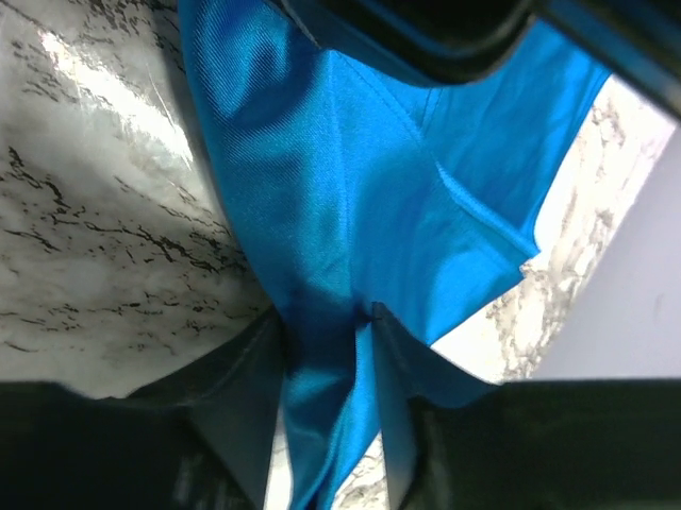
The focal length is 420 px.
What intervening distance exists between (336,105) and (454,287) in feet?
0.467

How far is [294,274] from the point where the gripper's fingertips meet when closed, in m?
0.025

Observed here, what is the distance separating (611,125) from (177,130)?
0.359 metres

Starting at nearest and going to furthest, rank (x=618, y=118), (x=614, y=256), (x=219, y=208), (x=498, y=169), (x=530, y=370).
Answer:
1. (x=219, y=208)
2. (x=498, y=169)
3. (x=618, y=118)
4. (x=530, y=370)
5. (x=614, y=256)

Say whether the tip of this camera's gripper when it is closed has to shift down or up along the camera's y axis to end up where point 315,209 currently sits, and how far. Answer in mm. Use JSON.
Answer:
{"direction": "up", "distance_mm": 34}

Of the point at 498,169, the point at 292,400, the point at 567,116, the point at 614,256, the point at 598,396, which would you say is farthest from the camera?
the point at 614,256

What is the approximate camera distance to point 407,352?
0.316 feet

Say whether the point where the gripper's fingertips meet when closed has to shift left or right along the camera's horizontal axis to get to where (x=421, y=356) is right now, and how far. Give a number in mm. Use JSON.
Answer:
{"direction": "right", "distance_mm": 24}

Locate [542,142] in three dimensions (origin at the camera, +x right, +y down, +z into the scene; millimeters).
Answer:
(118, -68, 246)

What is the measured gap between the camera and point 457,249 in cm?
22.0

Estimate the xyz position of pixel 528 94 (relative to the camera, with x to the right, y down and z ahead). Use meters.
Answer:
(0.097, -0.086, 0.217)

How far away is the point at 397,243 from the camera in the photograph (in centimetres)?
18.3

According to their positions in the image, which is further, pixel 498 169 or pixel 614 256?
pixel 614 256

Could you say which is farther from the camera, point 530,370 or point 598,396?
point 530,370

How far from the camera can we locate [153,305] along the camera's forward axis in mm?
117

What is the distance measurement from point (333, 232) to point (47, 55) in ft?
0.268

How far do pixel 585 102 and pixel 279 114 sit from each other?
24.2cm

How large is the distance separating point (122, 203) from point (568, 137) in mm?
267

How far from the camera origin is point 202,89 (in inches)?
3.88

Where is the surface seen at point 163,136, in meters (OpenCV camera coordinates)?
(-0.044, -0.029, 0.101)

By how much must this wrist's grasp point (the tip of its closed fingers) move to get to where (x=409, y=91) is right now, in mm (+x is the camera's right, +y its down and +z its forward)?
(30, -79, 1)

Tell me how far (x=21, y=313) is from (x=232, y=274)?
0.178 feet

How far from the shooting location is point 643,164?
1.559ft

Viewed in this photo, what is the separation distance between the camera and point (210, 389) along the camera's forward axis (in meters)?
0.075

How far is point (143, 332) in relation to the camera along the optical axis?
118mm

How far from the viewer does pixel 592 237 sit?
44.3 cm

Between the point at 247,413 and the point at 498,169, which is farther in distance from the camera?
the point at 498,169
